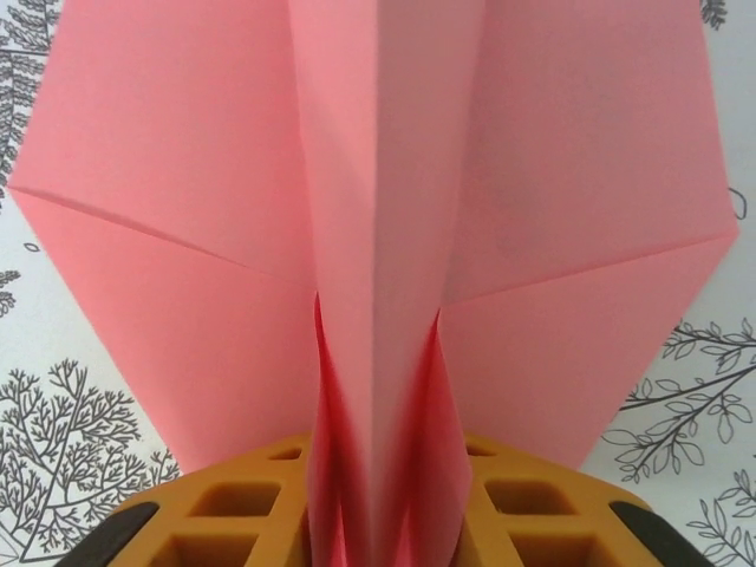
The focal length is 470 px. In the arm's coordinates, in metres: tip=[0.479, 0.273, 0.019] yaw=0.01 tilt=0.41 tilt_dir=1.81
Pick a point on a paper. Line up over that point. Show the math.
Paper: pixel (491, 168)
Where the gripper would land: (382, 452)
Offset right in the image ~ 0.022 m
Offset up in the image ~ 0.055 m
Image right, in the arm's axes = (cos(yaw), sin(yaw)) = (cos(0.01), sin(0.01)) = (1.000, 0.010)
Image up, in the arm's axes = (-sin(yaw), cos(yaw)) = (-0.010, 1.000)
Move = offset right * image right + offset up * image up = 0.022 * (1.000, 0.010) + 0.055 * (-0.010, 1.000) = (0.021, 0.055) m
Goal = tip + move = (0.479, 0.273) + (0.021, 0.055) = (0.500, 0.328) m
Length of the move = sqrt(0.021**2 + 0.055**2) = 0.059 m
Lined up to begin with (within 0.02 m)? 0.059 >= 0.02, so no
